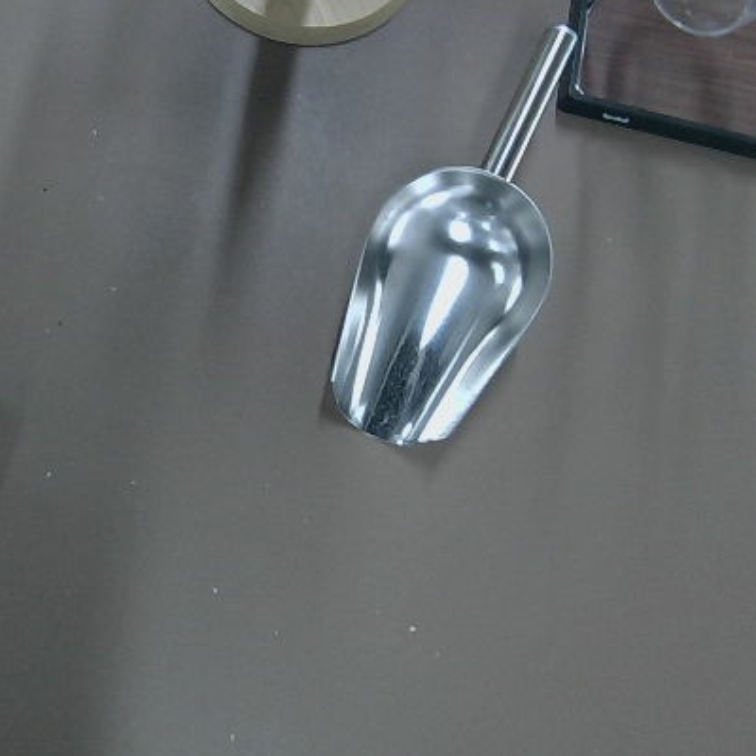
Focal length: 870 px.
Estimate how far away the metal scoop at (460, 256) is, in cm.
47.8
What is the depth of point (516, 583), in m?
0.458
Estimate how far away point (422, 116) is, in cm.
51.3
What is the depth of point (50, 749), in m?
0.418
